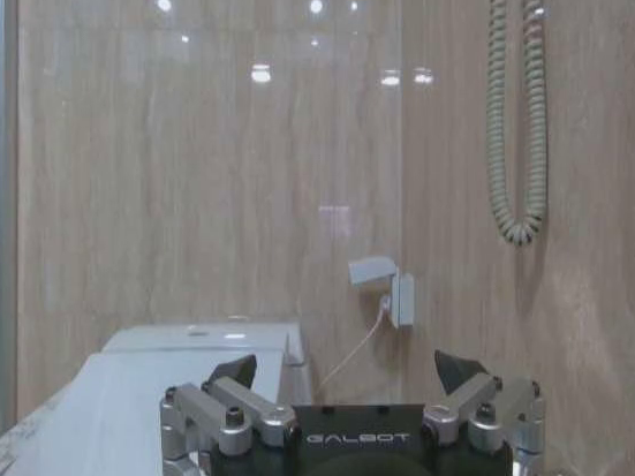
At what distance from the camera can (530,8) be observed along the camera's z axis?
30.4 cm

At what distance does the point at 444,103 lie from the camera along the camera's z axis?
55.2cm

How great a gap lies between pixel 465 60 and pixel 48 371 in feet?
3.50

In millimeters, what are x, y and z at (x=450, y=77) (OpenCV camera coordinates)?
(190, -172, 526)

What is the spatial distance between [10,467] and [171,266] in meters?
0.47

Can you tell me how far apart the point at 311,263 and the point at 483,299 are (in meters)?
0.59

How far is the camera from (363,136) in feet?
3.24

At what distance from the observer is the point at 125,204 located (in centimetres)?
96.9

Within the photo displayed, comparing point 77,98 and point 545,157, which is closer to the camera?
point 545,157

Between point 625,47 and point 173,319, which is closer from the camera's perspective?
point 625,47

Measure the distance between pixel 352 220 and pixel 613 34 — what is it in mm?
764

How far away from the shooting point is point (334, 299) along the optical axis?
3.144ft

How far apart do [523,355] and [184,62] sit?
96.0cm

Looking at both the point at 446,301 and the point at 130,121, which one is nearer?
the point at 446,301

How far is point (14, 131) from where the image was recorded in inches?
38.13

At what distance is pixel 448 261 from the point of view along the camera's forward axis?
53.2 centimetres

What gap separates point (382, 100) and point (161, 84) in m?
0.58

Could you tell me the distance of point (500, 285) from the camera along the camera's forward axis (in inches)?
14.38

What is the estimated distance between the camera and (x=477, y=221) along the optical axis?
1.397 feet

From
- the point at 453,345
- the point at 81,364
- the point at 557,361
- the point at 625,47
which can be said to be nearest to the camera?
the point at 625,47

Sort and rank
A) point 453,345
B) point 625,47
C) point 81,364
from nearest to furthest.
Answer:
point 625,47
point 453,345
point 81,364

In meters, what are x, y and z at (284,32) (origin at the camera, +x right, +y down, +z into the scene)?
(-0.089, -0.411, 1.005)

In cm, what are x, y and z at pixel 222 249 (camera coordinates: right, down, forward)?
(-24.3, 2.3, 96.5)
